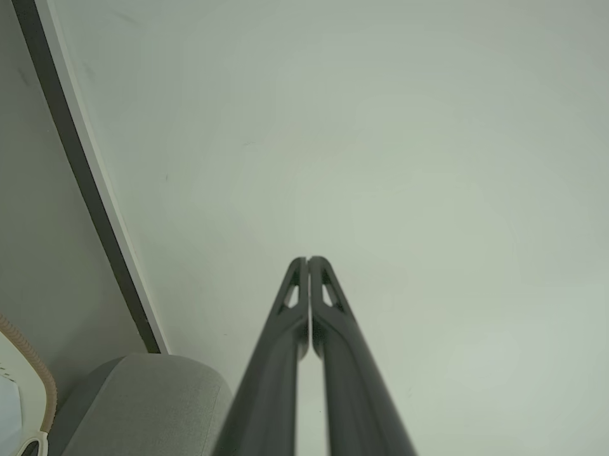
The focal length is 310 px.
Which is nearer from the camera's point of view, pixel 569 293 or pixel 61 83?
pixel 61 83

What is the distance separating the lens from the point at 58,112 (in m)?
0.591

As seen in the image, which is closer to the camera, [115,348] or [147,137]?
[147,137]

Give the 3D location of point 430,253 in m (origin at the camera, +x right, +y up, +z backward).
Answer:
(0.302, -0.062, -0.744)

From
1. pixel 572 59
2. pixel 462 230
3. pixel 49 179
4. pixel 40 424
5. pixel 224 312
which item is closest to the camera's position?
pixel 40 424

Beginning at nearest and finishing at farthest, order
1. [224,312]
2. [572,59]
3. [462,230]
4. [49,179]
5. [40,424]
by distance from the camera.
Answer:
[40,424], [572,59], [49,179], [462,230], [224,312]

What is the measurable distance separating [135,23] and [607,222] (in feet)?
3.376

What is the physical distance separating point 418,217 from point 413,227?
0.027 meters

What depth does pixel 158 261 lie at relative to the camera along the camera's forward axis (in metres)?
0.777

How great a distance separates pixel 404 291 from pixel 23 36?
0.949m

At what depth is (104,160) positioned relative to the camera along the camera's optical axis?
25.43 inches

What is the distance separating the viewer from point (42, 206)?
0.576 meters

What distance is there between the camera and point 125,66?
1.821 feet

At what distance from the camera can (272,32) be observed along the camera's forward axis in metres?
0.526

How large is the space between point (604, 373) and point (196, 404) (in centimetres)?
122.5

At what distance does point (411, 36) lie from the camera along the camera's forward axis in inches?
20.67

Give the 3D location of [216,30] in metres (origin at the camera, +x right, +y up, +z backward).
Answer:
(-0.148, 0.332, -0.526)

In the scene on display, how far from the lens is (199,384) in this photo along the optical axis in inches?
24.35

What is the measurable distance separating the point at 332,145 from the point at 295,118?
89 mm

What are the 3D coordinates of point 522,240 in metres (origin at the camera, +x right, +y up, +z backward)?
(0.505, -0.029, -0.713)

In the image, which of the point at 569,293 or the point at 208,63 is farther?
the point at 569,293

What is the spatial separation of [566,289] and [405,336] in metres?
0.427

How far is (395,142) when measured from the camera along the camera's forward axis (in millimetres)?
614
